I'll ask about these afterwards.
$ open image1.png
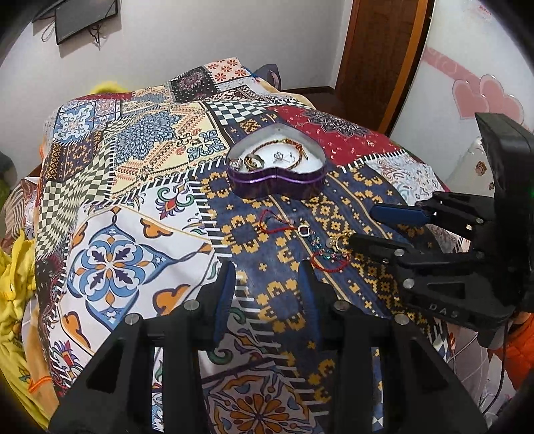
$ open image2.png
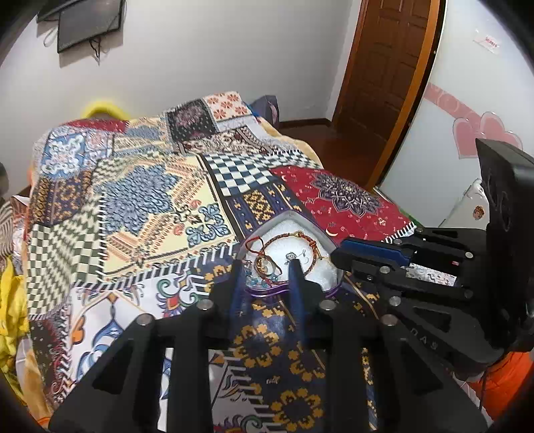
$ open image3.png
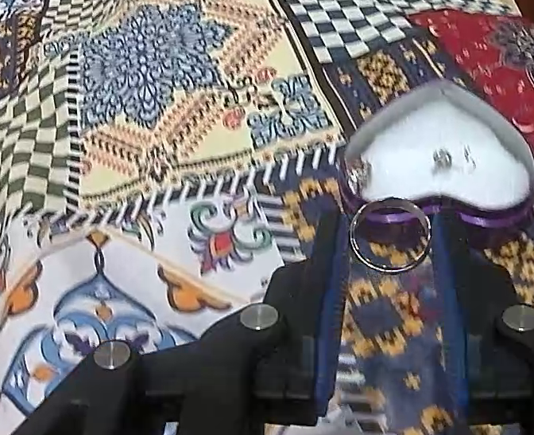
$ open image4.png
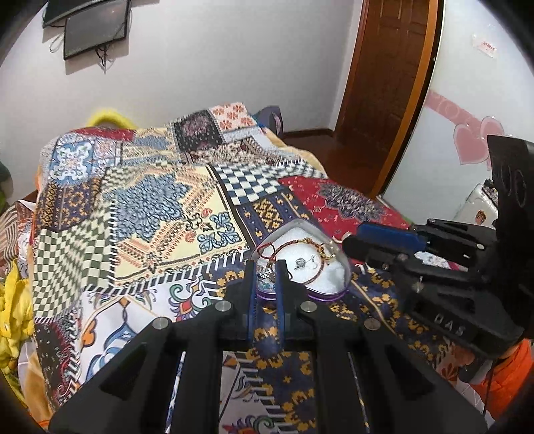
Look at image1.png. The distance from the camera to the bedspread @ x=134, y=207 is 7.6 inches.
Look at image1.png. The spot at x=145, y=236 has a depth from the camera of 6.9 inches.
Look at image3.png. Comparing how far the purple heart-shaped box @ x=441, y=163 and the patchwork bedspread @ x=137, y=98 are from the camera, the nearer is the purple heart-shaped box.
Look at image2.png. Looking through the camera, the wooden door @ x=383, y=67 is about 47.4 inches away.
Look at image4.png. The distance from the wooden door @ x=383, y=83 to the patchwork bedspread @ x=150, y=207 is 77.1 inches.
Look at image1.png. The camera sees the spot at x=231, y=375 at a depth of 3.6 inches.
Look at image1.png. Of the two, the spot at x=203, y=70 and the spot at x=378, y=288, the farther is the spot at x=203, y=70.
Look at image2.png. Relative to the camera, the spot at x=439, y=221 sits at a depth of 34.1 inches.
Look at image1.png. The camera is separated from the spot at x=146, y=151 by 9.5 inches.
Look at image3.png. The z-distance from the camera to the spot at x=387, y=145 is 10.1 inches.
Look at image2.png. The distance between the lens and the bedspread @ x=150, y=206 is 9.3 inches.
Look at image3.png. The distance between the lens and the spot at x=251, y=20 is 14.1 inches.
